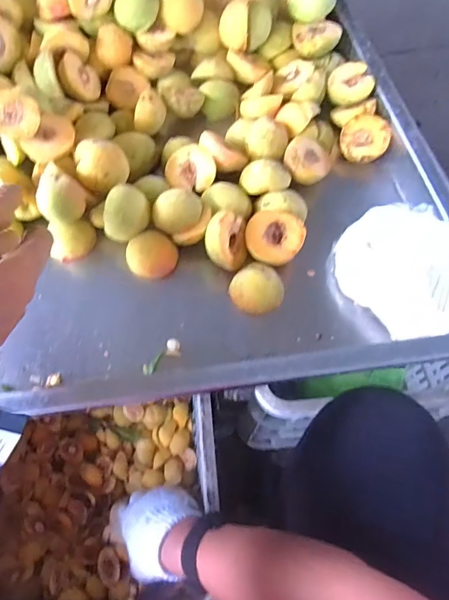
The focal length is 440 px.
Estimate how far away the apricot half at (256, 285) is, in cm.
45.6
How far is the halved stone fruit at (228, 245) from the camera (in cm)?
47.6
